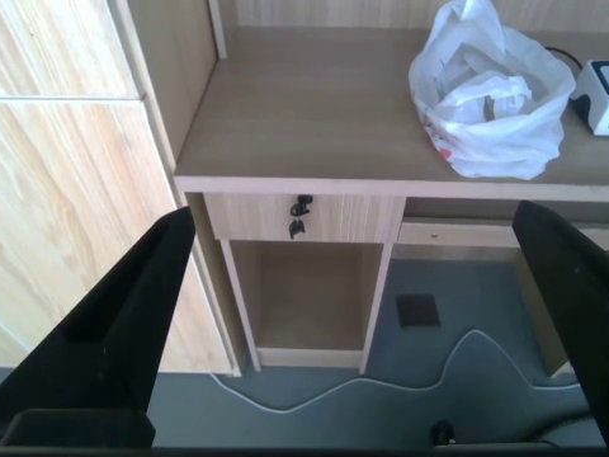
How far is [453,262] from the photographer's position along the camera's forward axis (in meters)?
1.163

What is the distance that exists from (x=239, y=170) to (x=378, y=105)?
0.238 meters

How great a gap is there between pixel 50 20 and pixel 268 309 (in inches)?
27.93

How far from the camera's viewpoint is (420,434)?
0.901 m

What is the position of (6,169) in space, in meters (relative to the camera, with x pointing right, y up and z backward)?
(-0.361, 0.071, -0.511)

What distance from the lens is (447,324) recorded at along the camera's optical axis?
1.049m

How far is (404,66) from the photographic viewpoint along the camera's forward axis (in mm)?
687

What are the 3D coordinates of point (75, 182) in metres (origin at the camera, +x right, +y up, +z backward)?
(-0.285, 0.057, -0.524)

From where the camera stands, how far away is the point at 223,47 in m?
0.690

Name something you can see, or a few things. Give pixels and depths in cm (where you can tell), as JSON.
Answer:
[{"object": "white cable", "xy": [466, 335]}, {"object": "grey floor", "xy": [326, 430], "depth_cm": 90.1}]

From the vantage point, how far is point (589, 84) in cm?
57.9

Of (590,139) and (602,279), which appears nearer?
(602,279)

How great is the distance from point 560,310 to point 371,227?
49.0 centimetres

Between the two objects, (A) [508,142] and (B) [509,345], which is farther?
(B) [509,345]

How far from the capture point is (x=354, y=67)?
2.241 ft

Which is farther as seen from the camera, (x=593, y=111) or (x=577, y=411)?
(x=577, y=411)

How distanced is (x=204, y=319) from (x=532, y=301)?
829mm

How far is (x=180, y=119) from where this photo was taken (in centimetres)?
54.3
